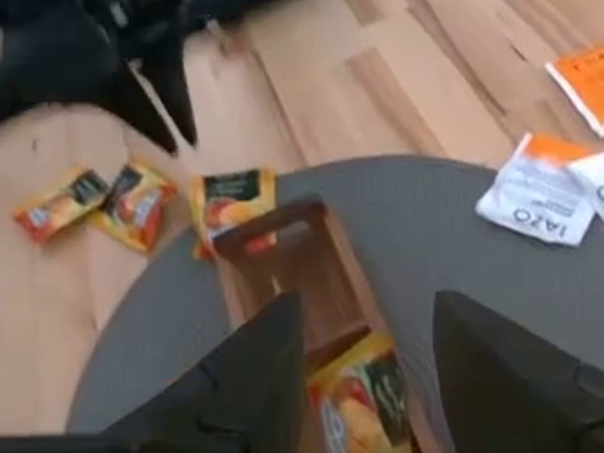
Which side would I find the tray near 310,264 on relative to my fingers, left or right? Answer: left
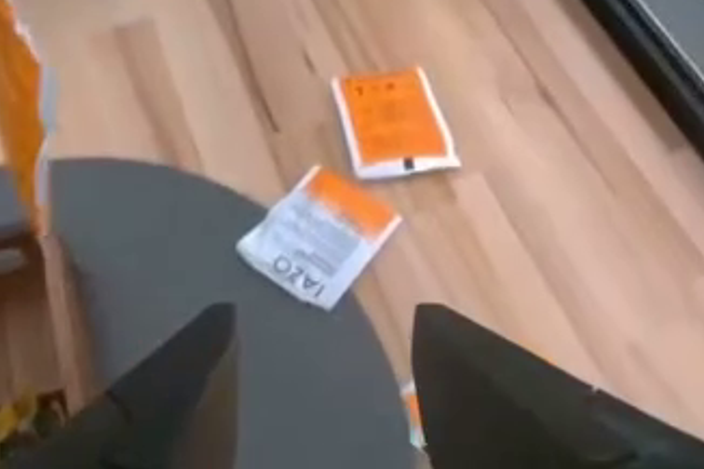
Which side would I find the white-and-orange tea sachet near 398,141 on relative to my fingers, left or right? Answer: right
